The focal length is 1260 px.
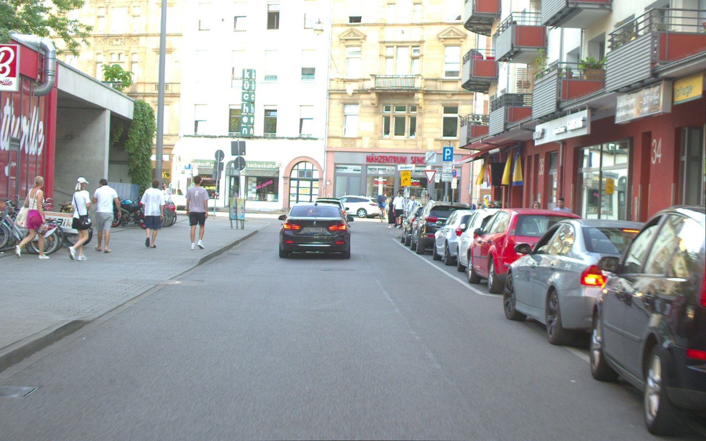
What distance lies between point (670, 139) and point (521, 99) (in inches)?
603

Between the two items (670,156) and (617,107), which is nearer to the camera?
(670,156)

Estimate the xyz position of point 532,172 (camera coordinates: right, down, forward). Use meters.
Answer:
(7.04, -1.68, 48.84)

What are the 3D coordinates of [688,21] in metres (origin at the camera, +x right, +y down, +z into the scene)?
(7.41, -4.24, 27.60)

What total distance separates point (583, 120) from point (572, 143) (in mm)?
7673

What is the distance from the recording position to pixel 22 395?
32.0 feet

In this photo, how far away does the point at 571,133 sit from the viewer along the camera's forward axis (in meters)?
34.4

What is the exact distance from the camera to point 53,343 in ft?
41.3

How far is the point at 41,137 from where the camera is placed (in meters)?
33.8

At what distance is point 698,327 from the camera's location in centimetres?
795

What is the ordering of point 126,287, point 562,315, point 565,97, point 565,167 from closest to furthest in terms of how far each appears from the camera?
point 562,315, point 126,287, point 565,97, point 565,167

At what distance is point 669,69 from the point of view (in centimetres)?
2384

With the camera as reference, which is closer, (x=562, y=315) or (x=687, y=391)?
(x=687, y=391)

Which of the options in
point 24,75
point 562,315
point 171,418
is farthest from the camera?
point 24,75

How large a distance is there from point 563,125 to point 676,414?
92.7 feet

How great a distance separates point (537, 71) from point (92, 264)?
22986 mm

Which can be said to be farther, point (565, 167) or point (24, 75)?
point (565, 167)

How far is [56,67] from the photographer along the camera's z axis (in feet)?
112

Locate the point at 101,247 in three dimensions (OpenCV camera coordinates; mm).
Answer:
(-6056, 764, 30635)

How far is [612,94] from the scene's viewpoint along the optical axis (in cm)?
2940

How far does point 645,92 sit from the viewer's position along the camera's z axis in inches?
1035

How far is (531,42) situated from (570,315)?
3147 centimetres

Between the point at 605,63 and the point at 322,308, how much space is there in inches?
756
